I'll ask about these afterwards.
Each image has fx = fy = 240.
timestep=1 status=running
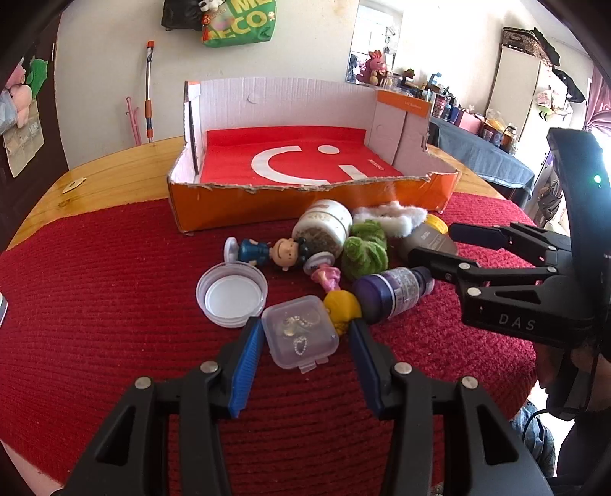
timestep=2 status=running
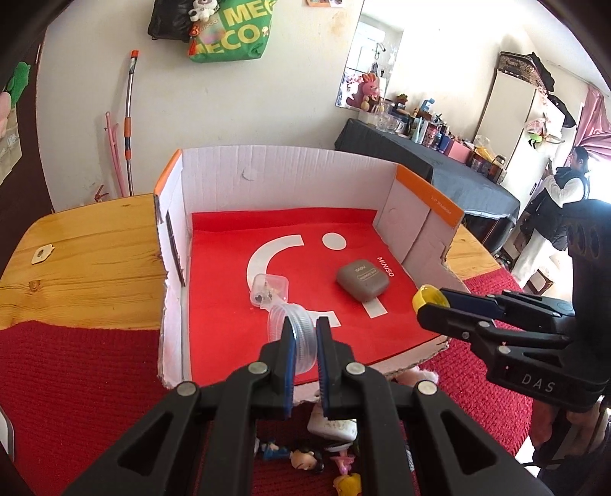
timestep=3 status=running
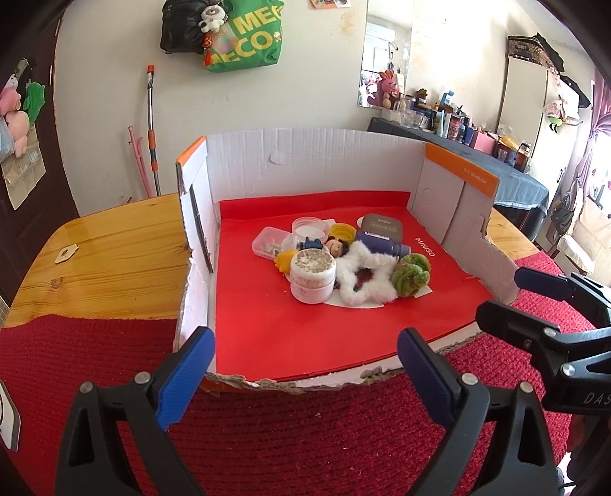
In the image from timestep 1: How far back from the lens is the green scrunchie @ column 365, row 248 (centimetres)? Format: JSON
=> {"estimate_cm": 13.9}
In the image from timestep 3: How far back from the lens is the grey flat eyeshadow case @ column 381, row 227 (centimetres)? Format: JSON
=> {"estimate_cm": 24.3}
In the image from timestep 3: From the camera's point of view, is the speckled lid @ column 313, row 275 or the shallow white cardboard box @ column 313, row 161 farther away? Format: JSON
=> {"estimate": "shallow white cardboard box"}
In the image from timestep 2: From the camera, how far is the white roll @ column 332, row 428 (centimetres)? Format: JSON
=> {"estimate_cm": 12.0}
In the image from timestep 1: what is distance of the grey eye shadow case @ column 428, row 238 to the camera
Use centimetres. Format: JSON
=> {"estimate_cm": 15.2}
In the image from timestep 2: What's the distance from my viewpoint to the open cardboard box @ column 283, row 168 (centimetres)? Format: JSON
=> {"estimate_cm": 24.9}
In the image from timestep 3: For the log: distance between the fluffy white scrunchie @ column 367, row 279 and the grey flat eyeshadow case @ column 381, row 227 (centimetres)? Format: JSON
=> {"estimate_cm": 7.7}
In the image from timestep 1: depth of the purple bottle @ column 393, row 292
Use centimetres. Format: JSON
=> {"estimate_cm": 11.8}
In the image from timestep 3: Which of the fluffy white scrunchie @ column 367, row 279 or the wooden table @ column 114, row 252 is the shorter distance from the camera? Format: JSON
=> {"estimate": "fluffy white scrunchie"}
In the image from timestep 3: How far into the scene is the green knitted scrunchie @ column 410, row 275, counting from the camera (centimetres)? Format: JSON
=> {"estimate_cm": 18.1}
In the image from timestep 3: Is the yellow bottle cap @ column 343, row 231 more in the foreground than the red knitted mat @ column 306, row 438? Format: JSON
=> {"estimate": false}
